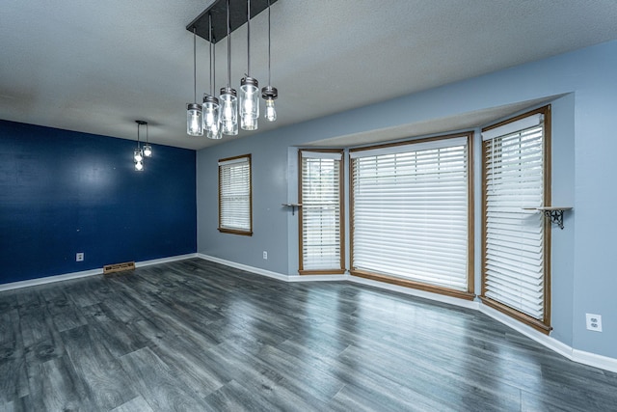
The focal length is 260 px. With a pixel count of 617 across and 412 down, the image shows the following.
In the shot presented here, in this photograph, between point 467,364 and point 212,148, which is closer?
point 467,364

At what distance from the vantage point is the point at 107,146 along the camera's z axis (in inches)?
184

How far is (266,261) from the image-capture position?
4430mm

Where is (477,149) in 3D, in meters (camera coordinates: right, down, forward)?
(1.97, -0.66, 3.01)

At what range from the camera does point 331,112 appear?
3.46 m

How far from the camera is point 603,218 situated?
1.95m

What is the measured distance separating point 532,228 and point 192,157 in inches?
236

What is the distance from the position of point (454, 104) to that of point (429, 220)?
143cm

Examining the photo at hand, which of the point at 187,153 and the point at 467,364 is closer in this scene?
the point at 467,364

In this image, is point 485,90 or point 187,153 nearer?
point 485,90

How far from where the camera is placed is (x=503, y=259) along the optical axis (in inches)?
108

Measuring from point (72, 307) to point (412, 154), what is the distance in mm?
4684

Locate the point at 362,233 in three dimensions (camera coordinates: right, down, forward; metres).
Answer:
(0.83, 0.43, 4.02)

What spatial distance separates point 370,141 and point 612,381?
3.13 meters

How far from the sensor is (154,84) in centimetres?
261

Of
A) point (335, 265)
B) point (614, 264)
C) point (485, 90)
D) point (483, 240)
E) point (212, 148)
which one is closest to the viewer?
point (614, 264)

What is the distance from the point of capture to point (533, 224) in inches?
95.7

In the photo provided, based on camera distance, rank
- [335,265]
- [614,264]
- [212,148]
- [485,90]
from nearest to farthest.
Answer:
1. [614,264]
2. [485,90]
3. [335,265]
4. [212,148]

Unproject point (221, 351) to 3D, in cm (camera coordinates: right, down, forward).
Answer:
(-75, 125, 221)

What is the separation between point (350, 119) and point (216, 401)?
10.4 ft

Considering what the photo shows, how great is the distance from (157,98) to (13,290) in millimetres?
3644

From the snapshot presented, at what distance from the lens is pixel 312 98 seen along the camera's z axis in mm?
2994

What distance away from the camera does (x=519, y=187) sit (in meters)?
2.53
